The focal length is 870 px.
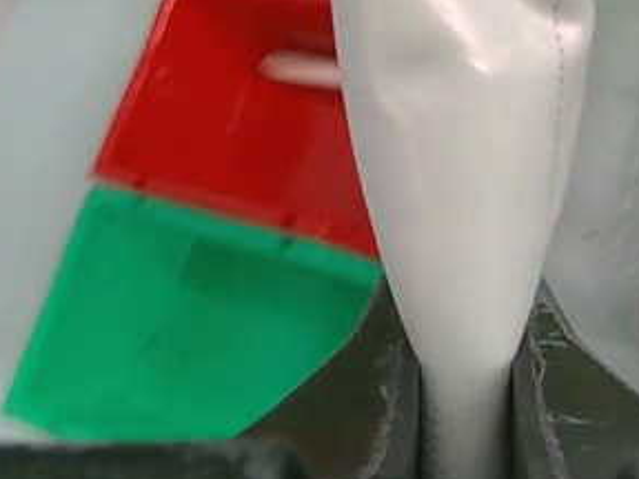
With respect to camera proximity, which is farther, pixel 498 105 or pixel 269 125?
pixel 269 125

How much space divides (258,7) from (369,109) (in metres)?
0.376

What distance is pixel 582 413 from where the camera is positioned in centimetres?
8.7

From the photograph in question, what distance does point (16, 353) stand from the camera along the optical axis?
22.50 inches

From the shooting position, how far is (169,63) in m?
0.477

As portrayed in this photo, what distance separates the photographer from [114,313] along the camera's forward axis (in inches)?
19.26

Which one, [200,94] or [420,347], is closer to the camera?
[420,347]

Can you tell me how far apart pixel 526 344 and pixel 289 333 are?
370mm

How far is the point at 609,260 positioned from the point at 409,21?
33.2 cm

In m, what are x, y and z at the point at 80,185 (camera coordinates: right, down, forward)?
(-0.147, -0.035, 0.579)

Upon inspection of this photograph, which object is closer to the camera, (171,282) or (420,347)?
(420,347)

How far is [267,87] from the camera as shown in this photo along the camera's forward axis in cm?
52.0

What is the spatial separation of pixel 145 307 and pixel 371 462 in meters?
0.438

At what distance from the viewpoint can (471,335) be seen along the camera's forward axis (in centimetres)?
10.1

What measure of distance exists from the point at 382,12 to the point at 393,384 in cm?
4.2

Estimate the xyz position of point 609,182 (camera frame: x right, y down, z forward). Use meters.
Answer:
(0.141, -0.027, 0.406)

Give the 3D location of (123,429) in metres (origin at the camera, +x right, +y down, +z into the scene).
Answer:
(-0.095, 0.093, 0.462)

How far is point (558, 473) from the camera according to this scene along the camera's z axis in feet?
0.233

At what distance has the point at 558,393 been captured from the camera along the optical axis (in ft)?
0.304

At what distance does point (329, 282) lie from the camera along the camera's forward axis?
46.8 centimetres

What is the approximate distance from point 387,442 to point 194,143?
0.434 metres
